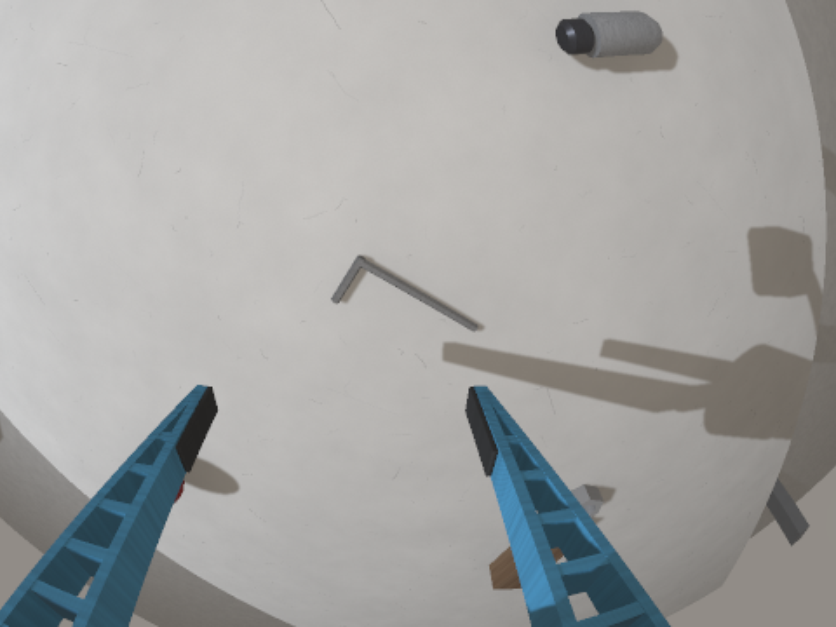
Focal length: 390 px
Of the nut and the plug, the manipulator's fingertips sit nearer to the plug.
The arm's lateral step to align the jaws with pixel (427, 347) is 4 cm to the right.
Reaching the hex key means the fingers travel 3 cm to the right, 2 cm up and 7 cm forward.
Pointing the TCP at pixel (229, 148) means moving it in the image up.
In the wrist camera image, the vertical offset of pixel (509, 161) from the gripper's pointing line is 8 cm up.
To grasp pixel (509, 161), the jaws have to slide right.
